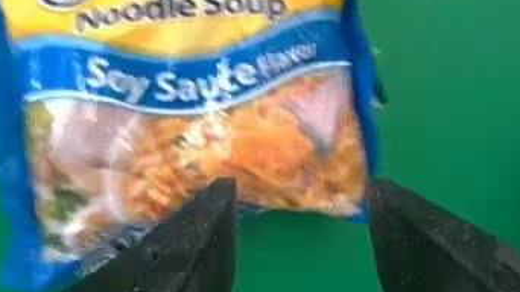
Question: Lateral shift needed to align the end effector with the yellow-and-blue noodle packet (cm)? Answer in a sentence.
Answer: To line the gripper up with the yellow-and-blue noodle packet, it needs to move 3.5 centimeters left.

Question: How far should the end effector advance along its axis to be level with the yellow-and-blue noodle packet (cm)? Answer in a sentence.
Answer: Counting only the direction the gripper points, the yellow-and-blue noodle packet is ahead of the jaw tips by 5.3 centimeters.

